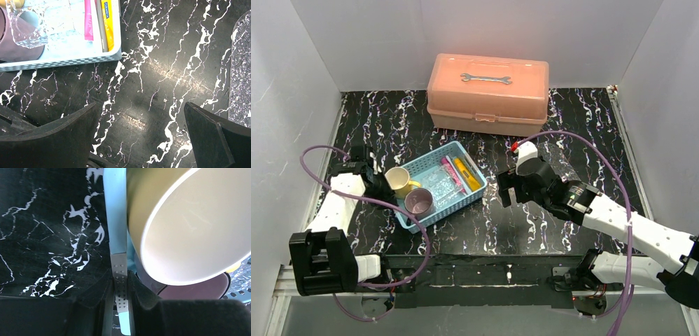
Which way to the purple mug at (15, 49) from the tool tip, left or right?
Left.

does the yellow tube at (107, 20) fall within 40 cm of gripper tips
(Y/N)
Y.

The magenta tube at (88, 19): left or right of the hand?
Left.

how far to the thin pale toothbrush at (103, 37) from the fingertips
Around 17.4 cm.

